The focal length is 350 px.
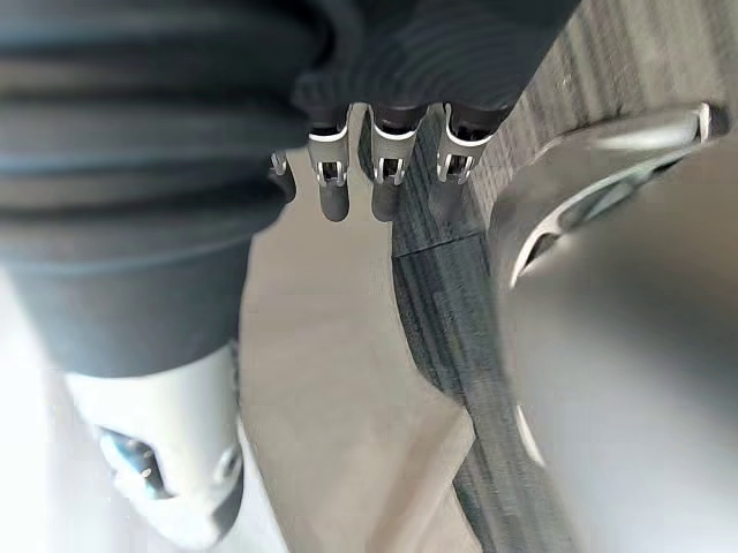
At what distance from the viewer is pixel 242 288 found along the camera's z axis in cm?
6.8

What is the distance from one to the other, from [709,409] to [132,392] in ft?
0.592

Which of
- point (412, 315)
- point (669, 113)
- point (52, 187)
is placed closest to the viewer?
point (52, 187)

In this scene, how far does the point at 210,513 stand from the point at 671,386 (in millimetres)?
167

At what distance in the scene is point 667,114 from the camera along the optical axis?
0.451m

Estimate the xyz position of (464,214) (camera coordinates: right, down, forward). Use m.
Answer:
(0.178, -0.128, 0.594)

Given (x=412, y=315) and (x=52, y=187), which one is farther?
(x=412, y=315)

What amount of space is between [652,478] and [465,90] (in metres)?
0.158

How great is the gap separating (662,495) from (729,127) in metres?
0.556

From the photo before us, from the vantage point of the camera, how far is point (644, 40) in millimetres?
439

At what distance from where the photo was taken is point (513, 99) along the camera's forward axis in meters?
0.082

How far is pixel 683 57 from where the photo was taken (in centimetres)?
43.0

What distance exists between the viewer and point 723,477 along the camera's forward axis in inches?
4.47

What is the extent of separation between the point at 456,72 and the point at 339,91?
0.023m

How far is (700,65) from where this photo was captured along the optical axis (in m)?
0.427

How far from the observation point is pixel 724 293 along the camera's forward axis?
13.4 centimetres

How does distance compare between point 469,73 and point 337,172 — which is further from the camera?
point 337,172

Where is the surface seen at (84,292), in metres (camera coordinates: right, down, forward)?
(-0.041, 0.000, 0.052)

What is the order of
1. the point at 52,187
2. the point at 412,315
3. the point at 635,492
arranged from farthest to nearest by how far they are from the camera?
the point at 412,315 → the point at 635,492 → the point at 52,187

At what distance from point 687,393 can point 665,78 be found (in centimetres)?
51.9

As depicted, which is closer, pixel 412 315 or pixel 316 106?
pixel 316 106

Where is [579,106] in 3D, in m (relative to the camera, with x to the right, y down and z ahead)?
(0.307, -0.257, 0.485)

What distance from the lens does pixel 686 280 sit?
0.478ft
